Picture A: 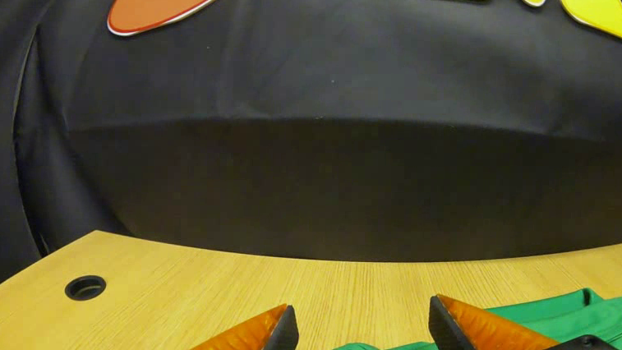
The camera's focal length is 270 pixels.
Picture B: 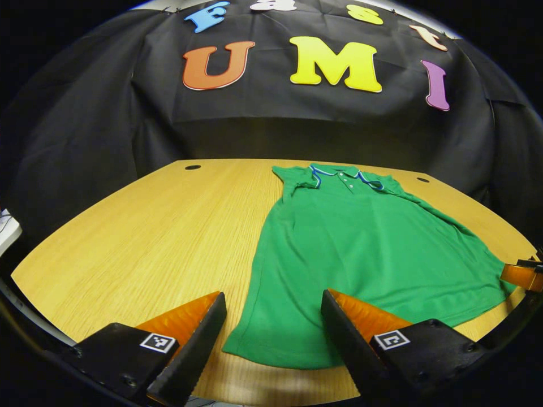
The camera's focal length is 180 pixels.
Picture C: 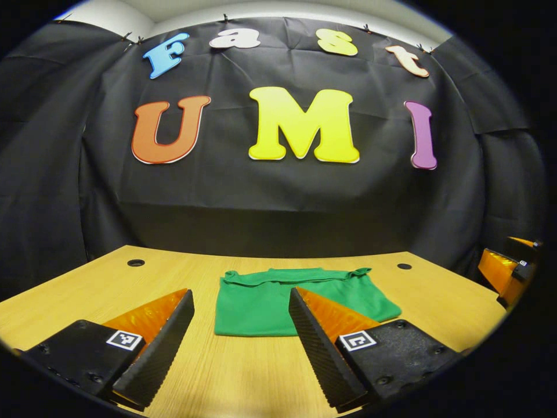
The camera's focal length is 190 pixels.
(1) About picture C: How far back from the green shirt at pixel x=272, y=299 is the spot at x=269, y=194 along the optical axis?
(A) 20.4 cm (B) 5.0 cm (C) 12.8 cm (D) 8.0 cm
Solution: A
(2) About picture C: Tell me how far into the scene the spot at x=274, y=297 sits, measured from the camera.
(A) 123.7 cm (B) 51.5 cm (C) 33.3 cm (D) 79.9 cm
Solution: C
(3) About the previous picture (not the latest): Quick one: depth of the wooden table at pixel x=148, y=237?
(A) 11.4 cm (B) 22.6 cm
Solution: B
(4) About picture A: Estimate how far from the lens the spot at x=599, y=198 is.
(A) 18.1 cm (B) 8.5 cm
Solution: A
